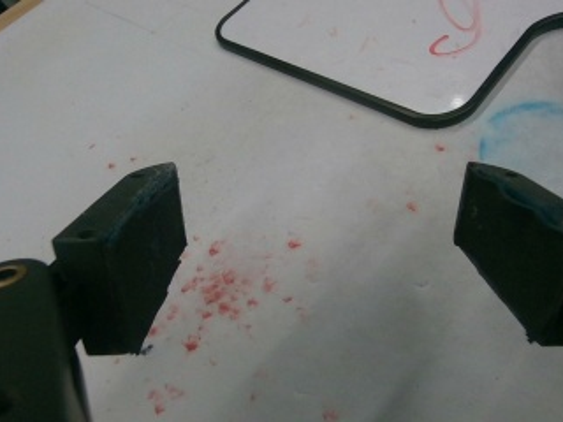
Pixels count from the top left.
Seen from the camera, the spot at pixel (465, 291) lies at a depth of five inches.
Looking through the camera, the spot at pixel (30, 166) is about nine inches away.
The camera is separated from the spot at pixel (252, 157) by seven inches.
